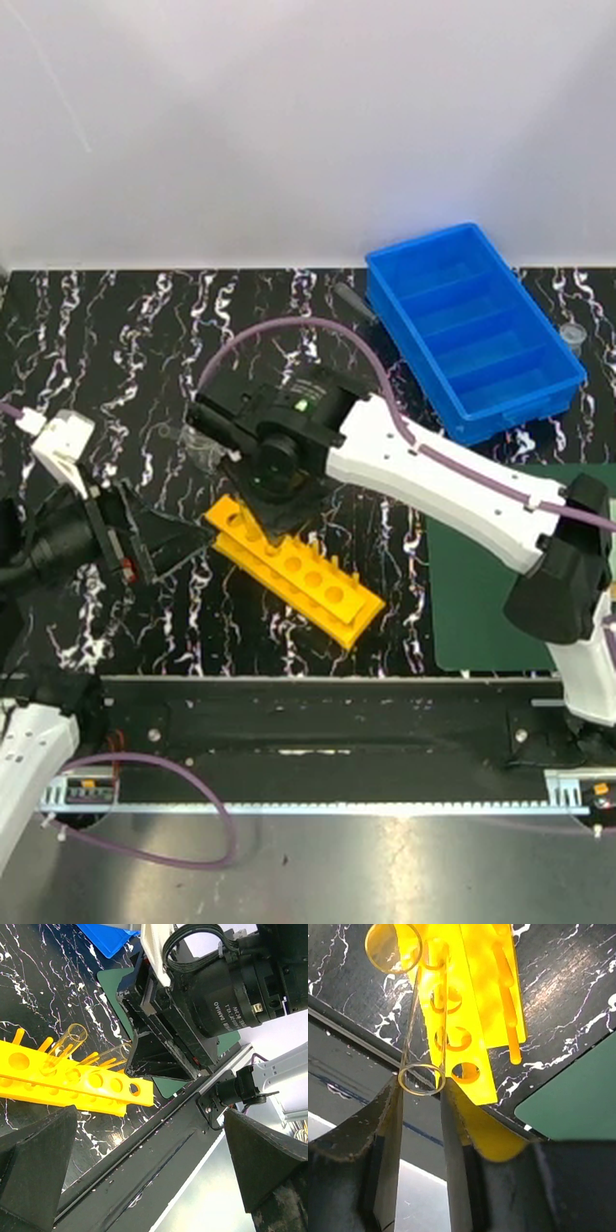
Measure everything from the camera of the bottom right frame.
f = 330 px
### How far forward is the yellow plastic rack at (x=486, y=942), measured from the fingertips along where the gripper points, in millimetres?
144 millimetres

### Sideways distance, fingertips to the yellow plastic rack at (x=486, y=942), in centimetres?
5.1 centimetres to the right

